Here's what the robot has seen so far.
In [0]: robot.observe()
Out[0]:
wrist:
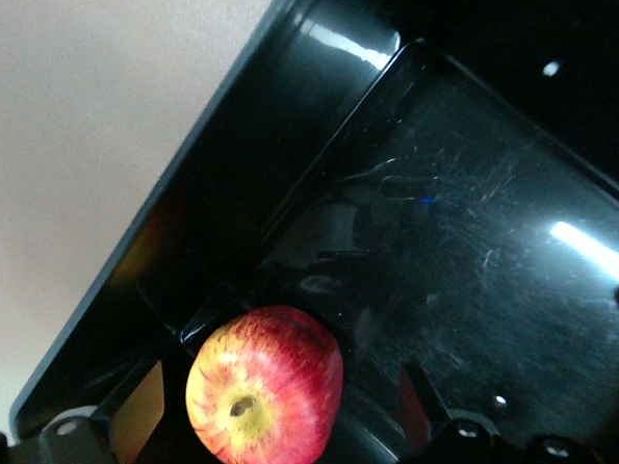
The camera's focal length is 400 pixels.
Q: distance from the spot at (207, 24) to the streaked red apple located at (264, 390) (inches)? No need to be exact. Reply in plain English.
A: Straight-line distance, the spot at (207, 24) to the streaked red apple located at (264, 390): 8 inches.
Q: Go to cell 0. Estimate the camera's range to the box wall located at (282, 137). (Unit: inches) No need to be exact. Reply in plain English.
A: The camera is separated from the box wall located at (282, 137) by 7 inches.
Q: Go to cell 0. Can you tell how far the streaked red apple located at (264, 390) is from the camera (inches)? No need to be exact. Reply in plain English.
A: Judging by eye, the streaked red apple located at (264, 390) is 6 inches from the camera.
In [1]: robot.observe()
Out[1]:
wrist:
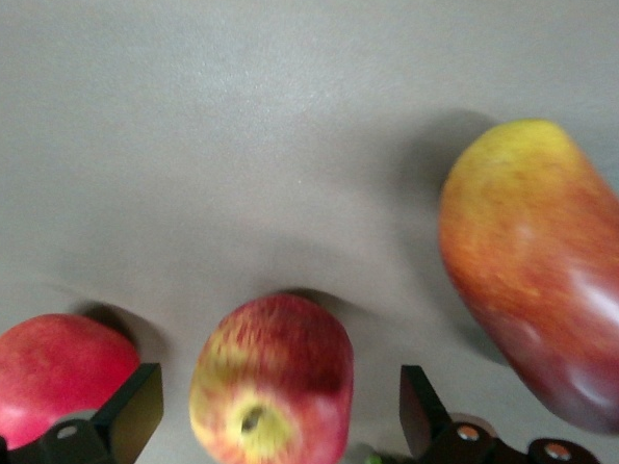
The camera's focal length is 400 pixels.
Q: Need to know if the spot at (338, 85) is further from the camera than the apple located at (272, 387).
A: yes
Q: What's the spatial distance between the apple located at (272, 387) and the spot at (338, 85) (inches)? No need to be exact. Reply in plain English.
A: The real-world distance between the apple located at (272, 387) and the spot at (338, 85) is approximately 5 inches.
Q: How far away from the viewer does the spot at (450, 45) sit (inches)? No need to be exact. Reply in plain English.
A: From the viewpoint of this photo, the spot at (450, 45) is 6 inches away.
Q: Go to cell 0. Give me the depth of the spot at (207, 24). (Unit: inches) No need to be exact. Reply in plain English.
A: Measured from the camera, the spot at (207, 24) is 9 inches away.
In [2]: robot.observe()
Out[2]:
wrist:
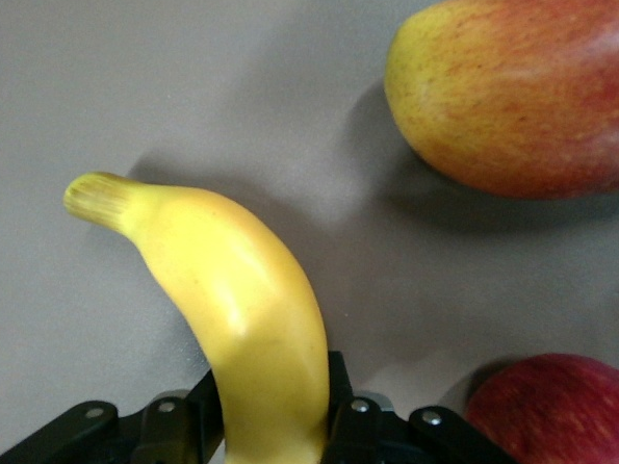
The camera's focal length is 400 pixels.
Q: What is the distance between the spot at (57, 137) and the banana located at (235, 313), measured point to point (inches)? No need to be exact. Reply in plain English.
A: The distance separating the spot at (57, 137) and the banana located at (235, 313) is roughly 4 inches.
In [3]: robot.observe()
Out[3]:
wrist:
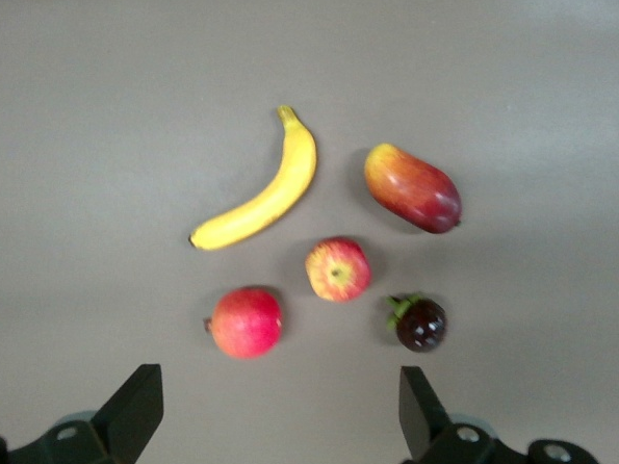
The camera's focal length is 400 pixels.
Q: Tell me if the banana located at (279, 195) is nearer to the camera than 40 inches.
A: yes
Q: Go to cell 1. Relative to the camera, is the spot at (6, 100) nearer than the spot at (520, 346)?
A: no
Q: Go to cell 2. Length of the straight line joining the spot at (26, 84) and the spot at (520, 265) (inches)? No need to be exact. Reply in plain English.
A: The spot at (26, 84) and the spot at (520, 265) are 8 inches apart.
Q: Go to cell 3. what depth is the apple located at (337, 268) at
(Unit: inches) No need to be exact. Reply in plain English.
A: The distance between the lens and the apple located at (337, 268) is 17 inches.
